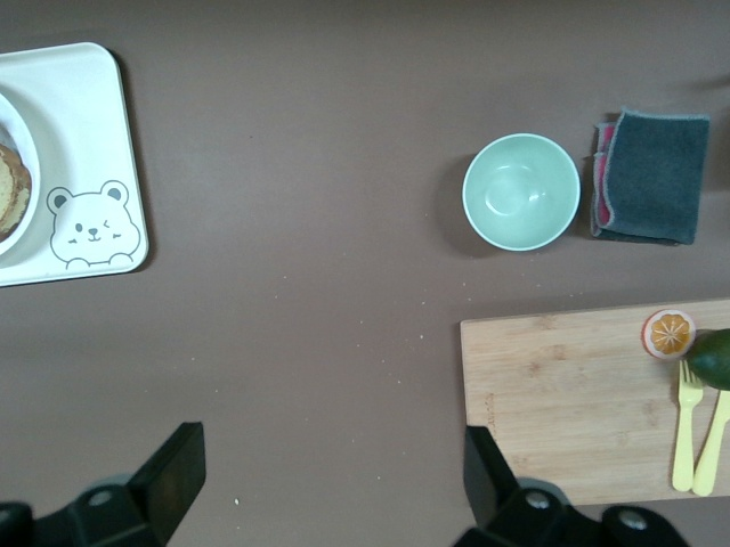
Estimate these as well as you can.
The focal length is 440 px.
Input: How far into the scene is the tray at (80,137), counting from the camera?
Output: 53 centimeters
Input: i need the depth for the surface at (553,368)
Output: 51 centimeters
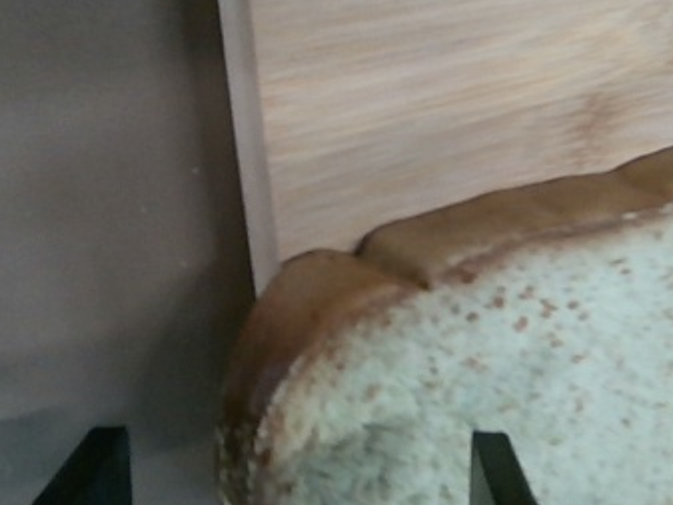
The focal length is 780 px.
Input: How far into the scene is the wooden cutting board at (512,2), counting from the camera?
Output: 15 centimeters
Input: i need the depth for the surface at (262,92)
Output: 14 centimeters
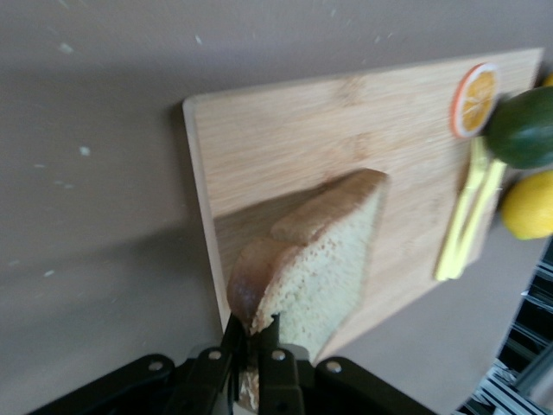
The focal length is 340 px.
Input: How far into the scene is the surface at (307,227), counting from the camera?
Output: 17 centimeters
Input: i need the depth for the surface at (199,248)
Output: 20 centimeters
